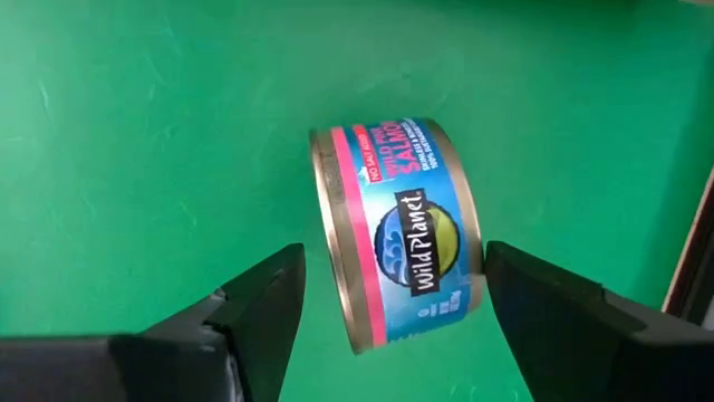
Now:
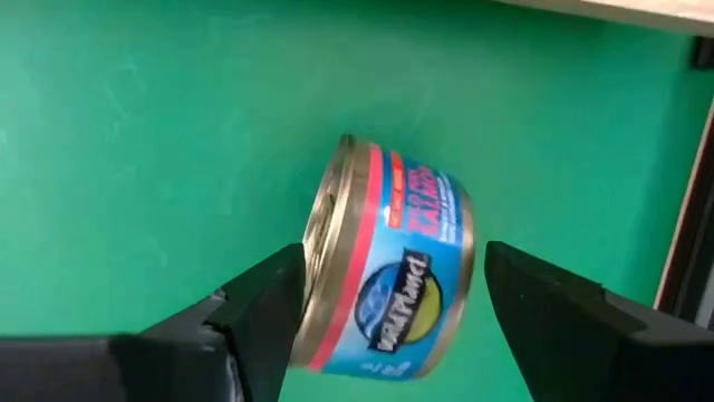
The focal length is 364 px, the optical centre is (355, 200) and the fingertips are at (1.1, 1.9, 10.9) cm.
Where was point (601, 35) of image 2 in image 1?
[633, 11]
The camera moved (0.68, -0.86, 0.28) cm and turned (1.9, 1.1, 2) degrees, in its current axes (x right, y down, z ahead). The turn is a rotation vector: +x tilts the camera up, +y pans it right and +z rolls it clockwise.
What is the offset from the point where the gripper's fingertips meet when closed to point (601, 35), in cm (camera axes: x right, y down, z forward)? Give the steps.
Match in image 1: (633, 11)
Lens distortion: small
With the camera's turn undone = (633, 11) rotated by (-1.9, -1.1, -2) degrees = (611, 19)
Shift in y = 19 − 35 = -16 px
Pixels from centre = 19 − 200 = -181 px
Depth = (focal length × move down − pixels from centre × move ahead) / shift = (364 × (-0.86) − (-181) × 0.28) / (-16) = (-313.04 − (-50.68)) / (-16) = -262.36 / (-16) = 16.4 cm
Right of the camera ≈ 11.3 cm
Down from the camera ≈ -7.5 cm
Offset = (right, down, depth) − fingertips = (11.3, -7.5, 16.4) − (1.1, 1.9, 10.9) = (10.2, -9.4, 5.5) cm
Is that point where the fingertips would close? no
